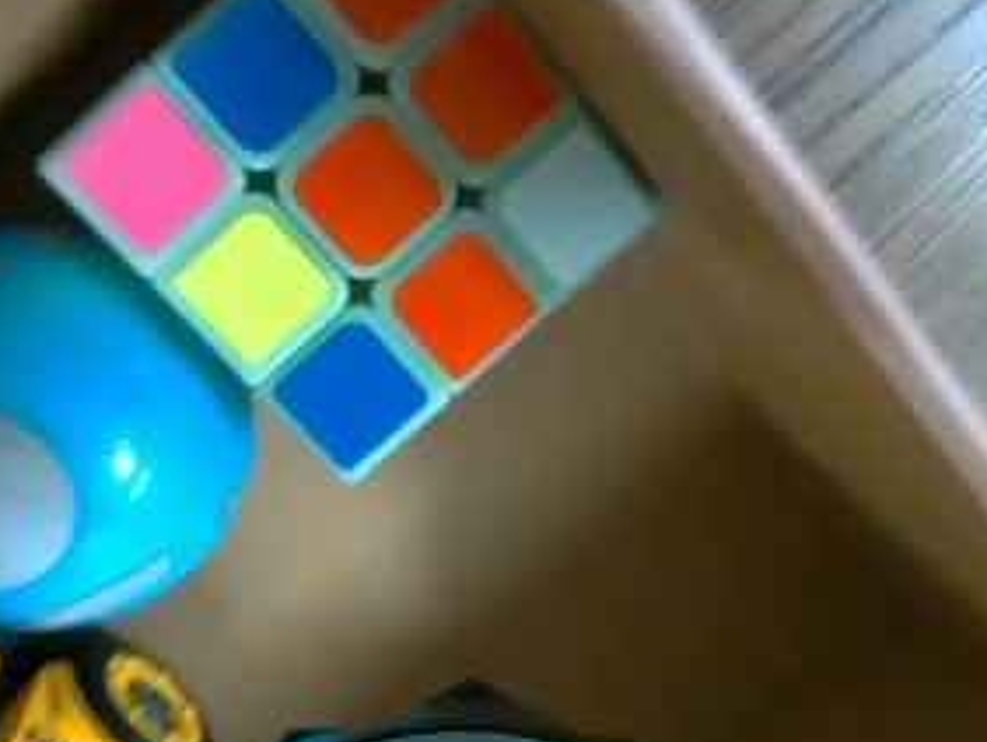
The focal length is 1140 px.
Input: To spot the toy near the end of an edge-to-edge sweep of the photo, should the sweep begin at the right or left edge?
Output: right
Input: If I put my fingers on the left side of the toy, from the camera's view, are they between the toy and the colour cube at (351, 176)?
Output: no
